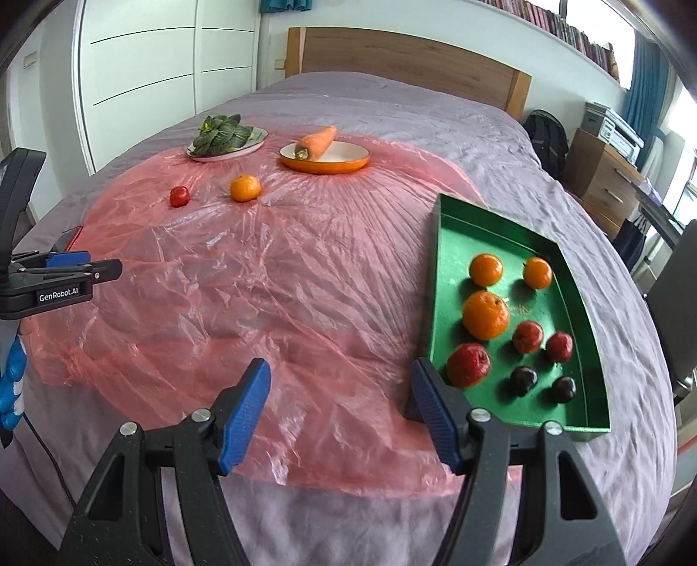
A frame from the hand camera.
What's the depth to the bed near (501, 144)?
33.8in.

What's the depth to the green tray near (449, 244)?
12.5in.

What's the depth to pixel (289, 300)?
8.9in.

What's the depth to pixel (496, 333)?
8.1in.

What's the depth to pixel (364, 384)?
6.9in.

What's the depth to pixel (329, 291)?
9.4in.

